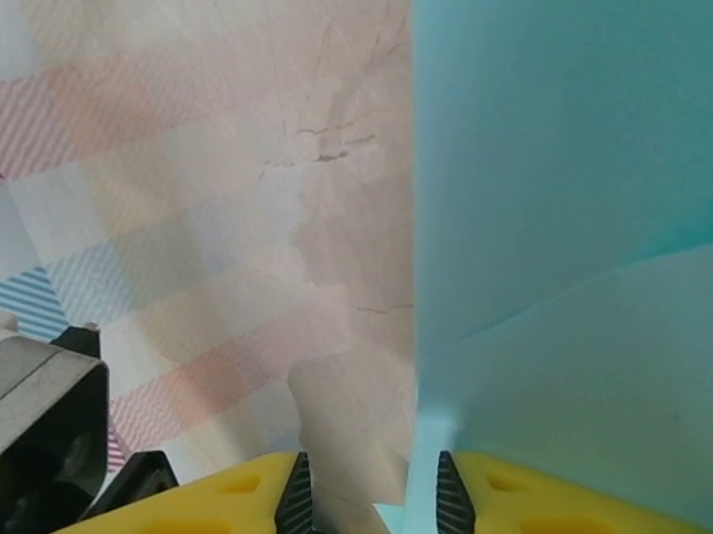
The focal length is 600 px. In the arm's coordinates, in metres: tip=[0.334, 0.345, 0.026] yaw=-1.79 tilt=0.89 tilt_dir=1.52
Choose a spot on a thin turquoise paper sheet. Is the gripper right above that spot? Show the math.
Thin turquoise paper sheet: pixel (637, 57)
Going straight down, the gripper lands at: (438, 434)
Error right in the picture ≈ 0.019 m
Error up in the picture ≈ 0.066 m
Picture right, in the arm's axes = (cos(yaw), sin(yaw)) = (cos(-1.79), sin(-1.79)) = (-0.217, -0.976)
Picture up, in the arm's axes = (-sin(yaw), cos(yaw)) = (0.976, -0.217)
Move = error right · picture right + error up · picture up = 0.019 · (-0.217, -0.976) + 0.066 · (0.976, -0.217) = (0.060, -0.033) m
New position = tip + move = (0.334, 0.345) + (0.060, -0.033) = (0.394, 0.312) m
Length of the move = √(0.060² + (-0.033)²) = 0.068 m
Lined up (within 0.02 m)? 0.068 ≥ 0.02, so no
